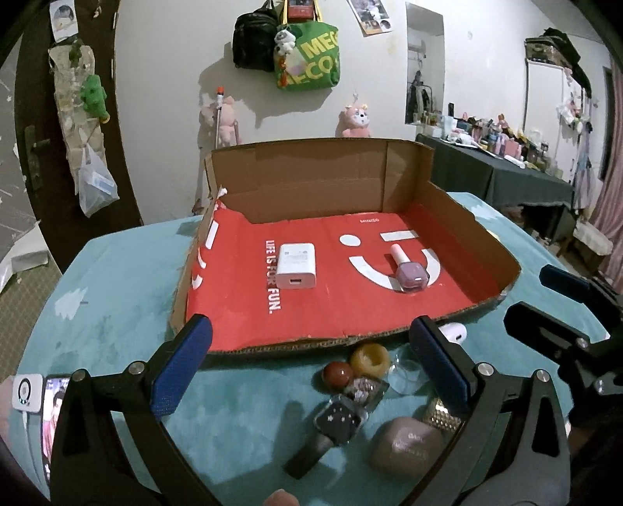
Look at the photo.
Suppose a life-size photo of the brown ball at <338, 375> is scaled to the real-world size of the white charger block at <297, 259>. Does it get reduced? No.
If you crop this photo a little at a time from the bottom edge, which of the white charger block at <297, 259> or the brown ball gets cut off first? The brown ball.
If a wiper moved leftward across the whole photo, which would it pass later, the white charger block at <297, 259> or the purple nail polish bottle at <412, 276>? The white charger block.
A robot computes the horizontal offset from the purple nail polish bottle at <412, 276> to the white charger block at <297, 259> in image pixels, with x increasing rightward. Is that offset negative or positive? Negative.
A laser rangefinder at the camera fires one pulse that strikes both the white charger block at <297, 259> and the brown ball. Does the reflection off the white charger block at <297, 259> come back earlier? No.
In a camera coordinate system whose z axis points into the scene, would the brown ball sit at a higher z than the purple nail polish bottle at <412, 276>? No.
